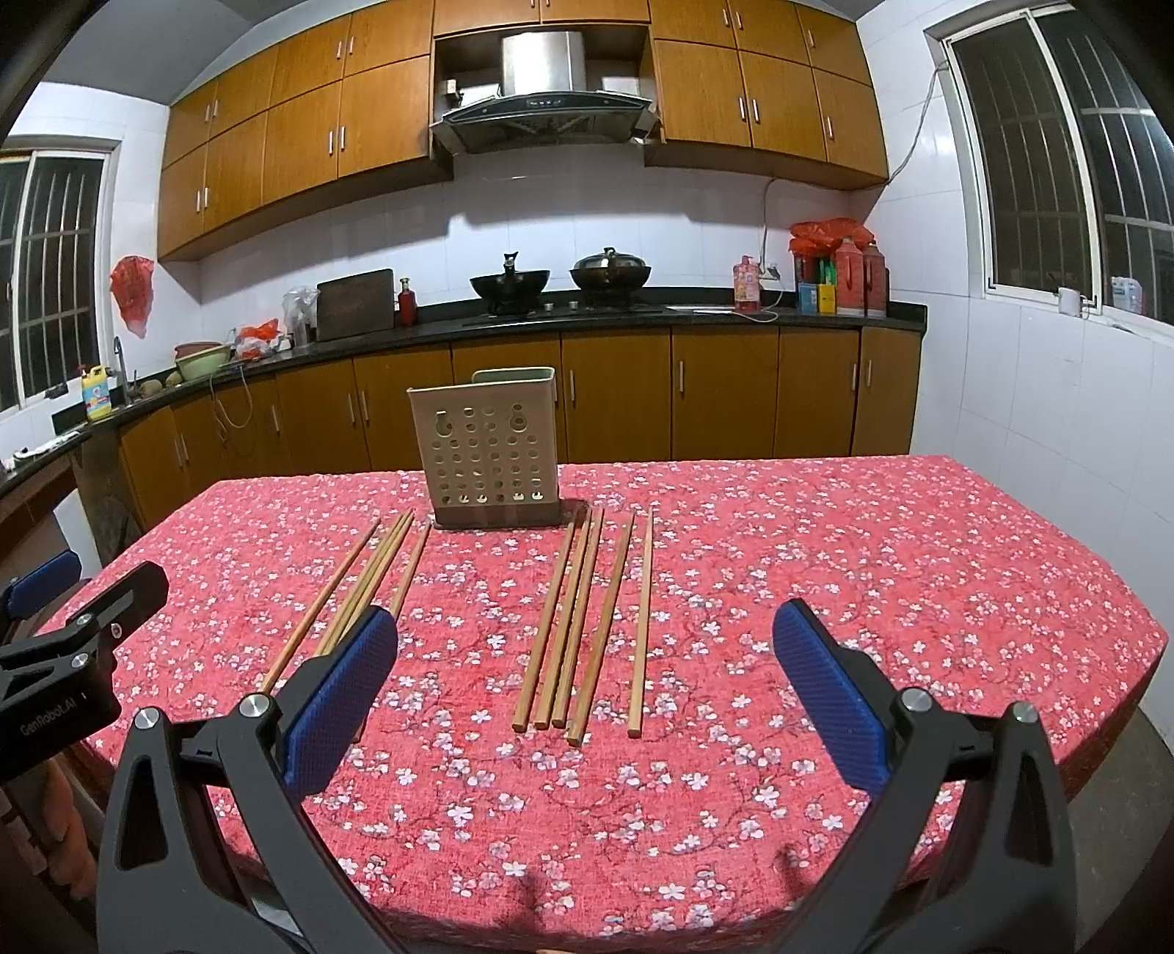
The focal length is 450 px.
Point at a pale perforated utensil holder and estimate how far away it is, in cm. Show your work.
Pixel: (486, 435)
Opposite edges: (420, 452), (556, 445)
Apparent span = √((556 - 420)² + (452 - 445)²) = 136 px
Physical span ≈ 12.9 cm
Distance from the camera = focal length × physical span / apparent span = 450 × 12.9 / 136 = 42.7 cm
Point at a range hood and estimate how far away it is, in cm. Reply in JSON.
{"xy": [544, 104], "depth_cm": 124.4}
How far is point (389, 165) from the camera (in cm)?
135.2
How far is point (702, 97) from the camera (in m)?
1.295
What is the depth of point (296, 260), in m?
1.761
